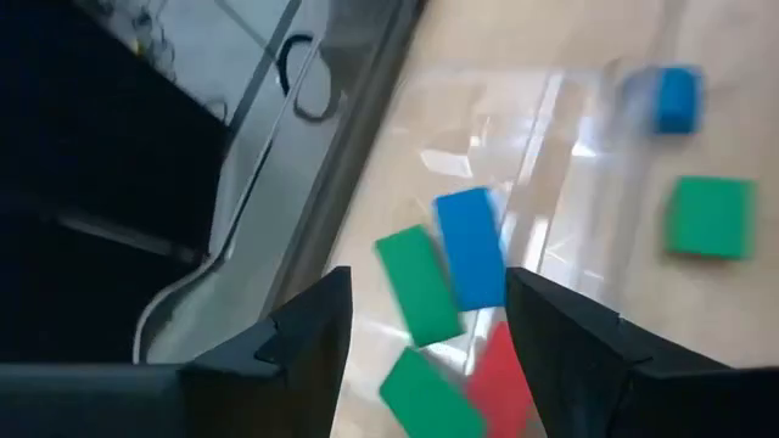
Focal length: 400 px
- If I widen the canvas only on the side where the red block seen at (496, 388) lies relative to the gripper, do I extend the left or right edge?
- Right
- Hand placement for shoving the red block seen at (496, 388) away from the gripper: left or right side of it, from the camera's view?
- Left
